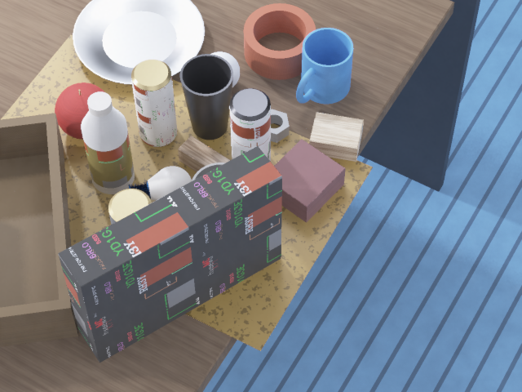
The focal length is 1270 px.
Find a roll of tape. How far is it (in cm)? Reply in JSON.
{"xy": [272, 24], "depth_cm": 186.3}
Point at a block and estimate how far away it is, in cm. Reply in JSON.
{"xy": [337, 135], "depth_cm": 173.5}
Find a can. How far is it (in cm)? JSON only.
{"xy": [250, 122], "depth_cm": 162.9}
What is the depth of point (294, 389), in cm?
222.7
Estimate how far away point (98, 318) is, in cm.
149.8
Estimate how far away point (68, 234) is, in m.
1.661
